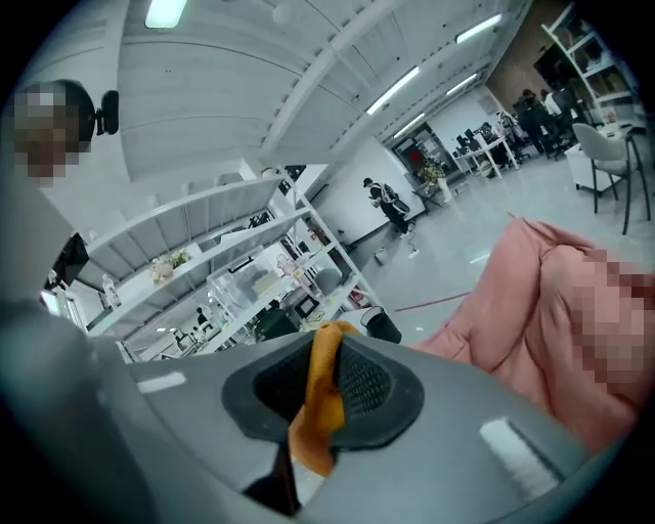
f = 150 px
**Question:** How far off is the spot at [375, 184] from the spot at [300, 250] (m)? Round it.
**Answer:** 2.5 m

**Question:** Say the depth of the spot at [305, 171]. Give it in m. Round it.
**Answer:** 4.1 m

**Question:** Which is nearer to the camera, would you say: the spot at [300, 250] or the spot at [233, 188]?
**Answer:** the spot at [233, 188]

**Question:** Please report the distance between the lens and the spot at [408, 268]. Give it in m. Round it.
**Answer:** 2.2 m

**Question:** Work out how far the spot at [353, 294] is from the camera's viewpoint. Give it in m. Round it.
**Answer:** 1.9 m

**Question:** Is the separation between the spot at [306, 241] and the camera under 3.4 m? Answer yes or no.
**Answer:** yes

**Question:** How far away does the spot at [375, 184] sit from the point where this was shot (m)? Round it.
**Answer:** 3.3 m

